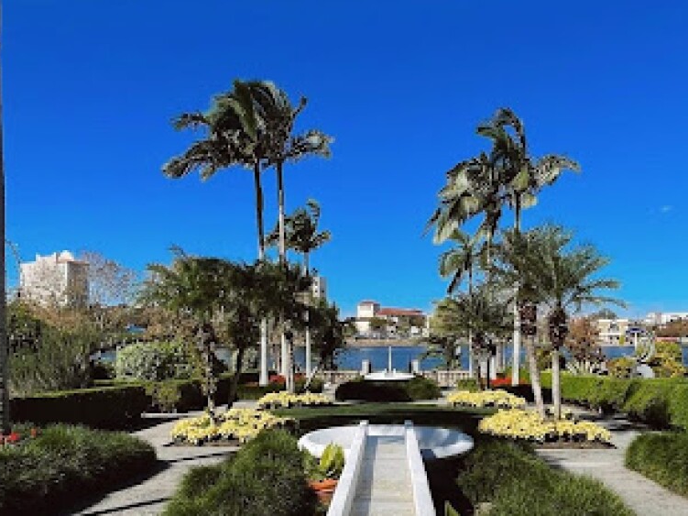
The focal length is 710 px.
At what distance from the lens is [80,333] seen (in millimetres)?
21818

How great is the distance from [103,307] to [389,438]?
135 ft

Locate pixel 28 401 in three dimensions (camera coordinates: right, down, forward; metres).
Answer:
(-6.69, 3.06, 15.45)

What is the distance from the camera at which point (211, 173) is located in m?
29.5

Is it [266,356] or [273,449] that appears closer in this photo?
[273,449]

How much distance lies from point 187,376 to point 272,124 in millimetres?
10642

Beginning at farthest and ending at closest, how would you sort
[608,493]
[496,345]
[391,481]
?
[496,345] → [391,481] → [608,493]

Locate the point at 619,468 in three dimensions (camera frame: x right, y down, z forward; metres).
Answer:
(4.70, 3.59, 11.99)

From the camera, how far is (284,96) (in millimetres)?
27842

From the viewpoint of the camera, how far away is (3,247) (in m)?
11.0

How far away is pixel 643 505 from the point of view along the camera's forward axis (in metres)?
9.18

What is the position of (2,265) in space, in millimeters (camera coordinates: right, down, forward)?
(-5157, 111, 10993)

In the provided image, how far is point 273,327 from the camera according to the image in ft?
117

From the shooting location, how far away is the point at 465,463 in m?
10.3

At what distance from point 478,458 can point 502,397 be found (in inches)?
505

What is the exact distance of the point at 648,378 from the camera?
848 inches

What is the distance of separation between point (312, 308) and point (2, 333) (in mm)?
15934

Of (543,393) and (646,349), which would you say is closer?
(543,393)

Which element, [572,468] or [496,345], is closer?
[572,468]

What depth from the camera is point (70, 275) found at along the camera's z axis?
51.9 m

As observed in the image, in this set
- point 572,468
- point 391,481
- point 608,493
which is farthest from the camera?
point 572,468

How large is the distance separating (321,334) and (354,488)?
19973 millimetres

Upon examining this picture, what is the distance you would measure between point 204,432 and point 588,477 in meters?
9.31
